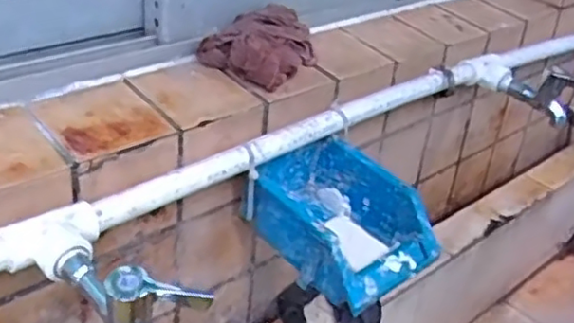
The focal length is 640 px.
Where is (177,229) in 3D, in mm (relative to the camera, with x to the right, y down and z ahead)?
(-106, 66, 621)

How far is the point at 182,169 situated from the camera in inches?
22.47

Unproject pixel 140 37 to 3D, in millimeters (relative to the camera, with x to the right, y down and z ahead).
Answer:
(-152, -129, 651)

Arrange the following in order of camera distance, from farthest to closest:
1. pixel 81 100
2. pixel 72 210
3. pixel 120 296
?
pixel 81 100 → pixel 72 210 → pixel 120 296

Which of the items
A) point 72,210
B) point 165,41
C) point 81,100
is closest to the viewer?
point 72,210

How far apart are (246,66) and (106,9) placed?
153 millimetres

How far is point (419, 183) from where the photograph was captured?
0.95 meters

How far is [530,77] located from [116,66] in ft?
2.18

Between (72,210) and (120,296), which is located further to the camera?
(72,210)

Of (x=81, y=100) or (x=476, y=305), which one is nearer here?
(x=81, y=100)

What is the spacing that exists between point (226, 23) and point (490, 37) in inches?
16.56

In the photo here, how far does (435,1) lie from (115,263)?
62.6 centimetres

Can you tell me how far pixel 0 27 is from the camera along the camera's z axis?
560mm

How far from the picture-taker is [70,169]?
506 mm

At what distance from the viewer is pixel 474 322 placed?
1089 mm

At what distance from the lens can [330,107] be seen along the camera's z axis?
27.68 inches

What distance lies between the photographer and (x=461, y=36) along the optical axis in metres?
0.88

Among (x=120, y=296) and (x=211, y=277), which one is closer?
(x=120, y=296)

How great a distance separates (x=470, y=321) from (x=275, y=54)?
25.67 inches

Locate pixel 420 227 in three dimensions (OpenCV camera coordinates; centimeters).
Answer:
(13.0, 6.4, 64.7)

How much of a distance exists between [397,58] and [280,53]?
0.20 meters

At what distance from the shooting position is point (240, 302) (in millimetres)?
741

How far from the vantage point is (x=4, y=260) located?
459 mm
